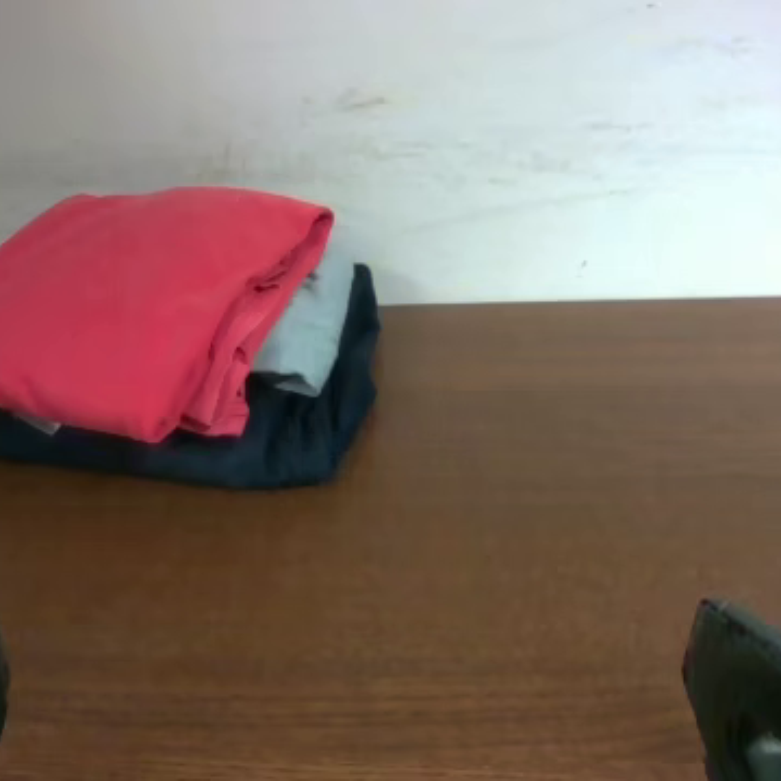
forward gap from the fingertips along the gripper's pointing direction to the navy garment at (x=293, y=443) ... 27cm
TCP approach offset of the pale grey garment at (x=298, y=350) ... 31cm
the pale grey garment at (x=298, y=350) lateral offset relative to the gripper ... 3cm to the left
left or right from the jaws to the navy garment at (x=293, y=443) ... left
